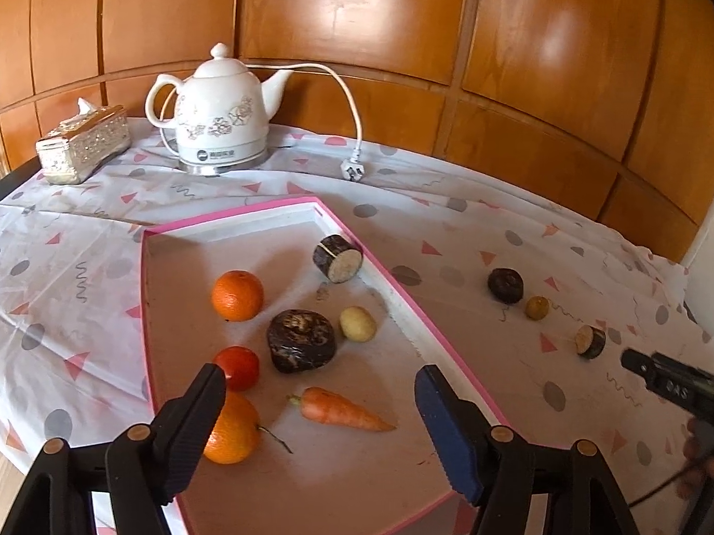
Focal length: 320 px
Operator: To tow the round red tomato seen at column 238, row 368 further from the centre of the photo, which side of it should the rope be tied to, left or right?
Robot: left
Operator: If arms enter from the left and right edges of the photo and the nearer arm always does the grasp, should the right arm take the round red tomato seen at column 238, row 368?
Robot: no
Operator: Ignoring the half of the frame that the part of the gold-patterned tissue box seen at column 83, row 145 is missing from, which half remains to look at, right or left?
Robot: left
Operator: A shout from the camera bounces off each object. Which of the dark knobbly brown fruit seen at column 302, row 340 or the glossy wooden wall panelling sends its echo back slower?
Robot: the glossy wooden wall panelling
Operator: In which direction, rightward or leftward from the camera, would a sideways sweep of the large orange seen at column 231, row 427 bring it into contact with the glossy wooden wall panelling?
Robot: rightward
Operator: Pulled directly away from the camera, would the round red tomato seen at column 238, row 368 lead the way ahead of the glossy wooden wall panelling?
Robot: no
